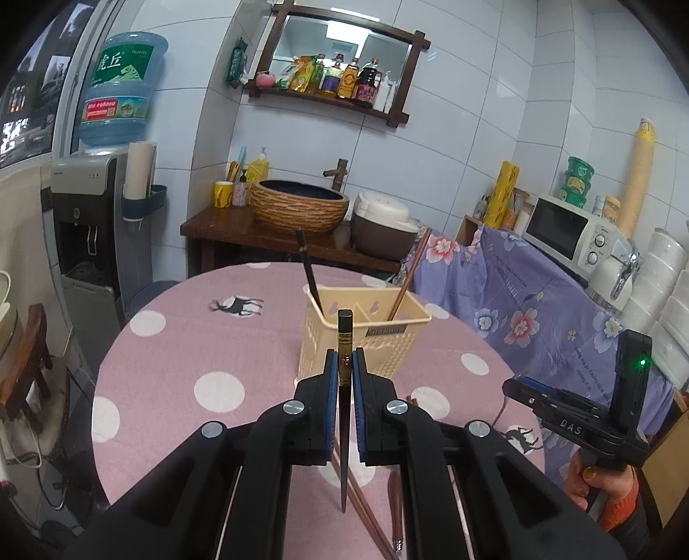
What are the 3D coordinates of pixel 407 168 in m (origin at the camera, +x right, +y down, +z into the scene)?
(0.308, -0.603, 1.197)

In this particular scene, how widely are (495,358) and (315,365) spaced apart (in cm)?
47.0

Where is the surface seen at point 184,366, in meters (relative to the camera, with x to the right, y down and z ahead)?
(-0.233, 0.113, 0.321)

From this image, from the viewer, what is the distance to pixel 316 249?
860 mm

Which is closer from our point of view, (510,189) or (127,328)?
(127,328)

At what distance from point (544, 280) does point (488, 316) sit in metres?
0.31

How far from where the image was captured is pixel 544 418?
154mm

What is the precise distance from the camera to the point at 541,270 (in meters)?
0.81

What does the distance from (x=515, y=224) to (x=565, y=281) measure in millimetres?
499

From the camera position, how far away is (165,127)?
623 millimetres

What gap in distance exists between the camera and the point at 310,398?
0.08 meters

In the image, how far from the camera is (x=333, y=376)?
99mm

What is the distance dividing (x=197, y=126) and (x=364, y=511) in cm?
103.5

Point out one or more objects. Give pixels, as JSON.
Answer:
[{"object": "basket", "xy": [366, 340]}, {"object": "dark chopstick", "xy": [343, 414]}]

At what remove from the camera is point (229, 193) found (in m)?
1.01

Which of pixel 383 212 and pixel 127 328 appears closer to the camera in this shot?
pixel 127 328

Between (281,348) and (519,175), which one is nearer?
(281,348)

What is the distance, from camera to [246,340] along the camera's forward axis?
1.346ft
